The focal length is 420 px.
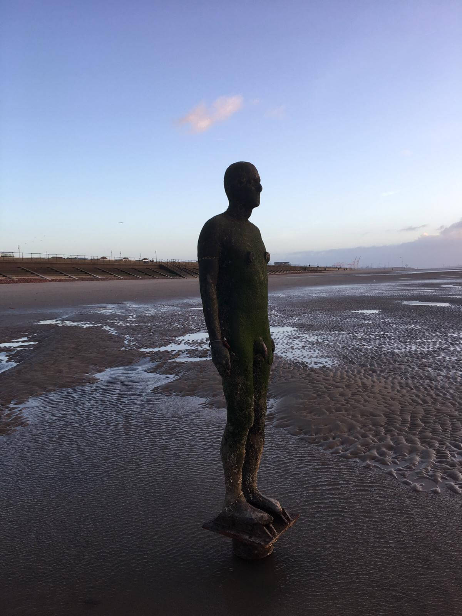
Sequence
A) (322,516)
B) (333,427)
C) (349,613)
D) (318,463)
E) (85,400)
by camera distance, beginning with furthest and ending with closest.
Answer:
(85,400) → (333,427) → (318,463) → (322,516) → (349,613)

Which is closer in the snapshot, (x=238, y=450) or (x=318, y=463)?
(x=238, y=450)

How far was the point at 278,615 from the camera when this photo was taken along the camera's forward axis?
7.30ft

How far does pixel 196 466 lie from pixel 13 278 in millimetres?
42952

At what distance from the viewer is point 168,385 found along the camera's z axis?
6.99 meters

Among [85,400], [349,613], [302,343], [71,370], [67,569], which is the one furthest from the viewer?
[302,343]

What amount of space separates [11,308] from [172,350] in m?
11.8

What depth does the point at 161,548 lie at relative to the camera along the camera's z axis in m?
2.88

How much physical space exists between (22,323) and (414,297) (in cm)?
1913

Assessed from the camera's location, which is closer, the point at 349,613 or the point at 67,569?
the point at 349,613

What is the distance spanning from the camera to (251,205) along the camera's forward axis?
3.06 meters

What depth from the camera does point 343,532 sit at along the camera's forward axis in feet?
9.87

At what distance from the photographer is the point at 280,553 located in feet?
9.20

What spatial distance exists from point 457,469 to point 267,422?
7.17 feet

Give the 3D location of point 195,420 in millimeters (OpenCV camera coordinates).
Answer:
(-462, 1445, 5395)

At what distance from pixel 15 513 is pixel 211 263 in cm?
254

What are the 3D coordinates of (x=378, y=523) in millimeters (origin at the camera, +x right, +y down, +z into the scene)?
(1084, 1588, 3094)

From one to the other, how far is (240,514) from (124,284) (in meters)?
38.7

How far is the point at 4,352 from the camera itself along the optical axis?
32.4ft

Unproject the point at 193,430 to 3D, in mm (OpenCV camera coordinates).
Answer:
(-446, 1473, 5051)

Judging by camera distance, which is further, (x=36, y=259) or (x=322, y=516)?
(x=36, y=259)

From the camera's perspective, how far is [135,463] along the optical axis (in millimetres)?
4191

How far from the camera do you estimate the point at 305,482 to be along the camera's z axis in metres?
3.77
